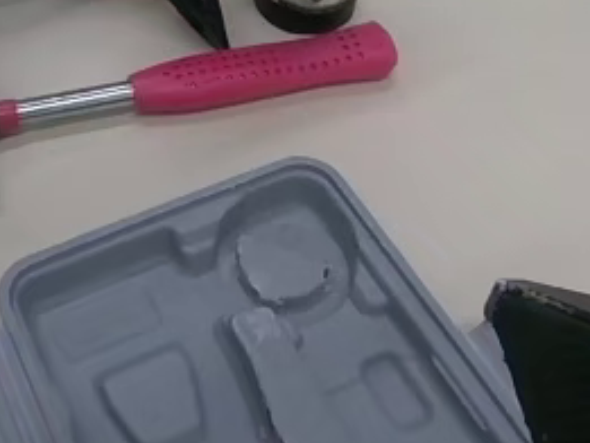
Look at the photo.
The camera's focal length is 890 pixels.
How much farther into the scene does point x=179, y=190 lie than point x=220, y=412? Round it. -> Roughly 5cm.
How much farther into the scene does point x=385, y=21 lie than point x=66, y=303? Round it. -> Roughly 10cm.
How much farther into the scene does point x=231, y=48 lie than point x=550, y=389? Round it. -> Roughly 24cm.
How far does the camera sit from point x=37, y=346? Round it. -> Roughly 26cm.
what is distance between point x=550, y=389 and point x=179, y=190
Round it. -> Roughly 23cm.
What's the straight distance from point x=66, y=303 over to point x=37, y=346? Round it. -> Roughly 2cm.
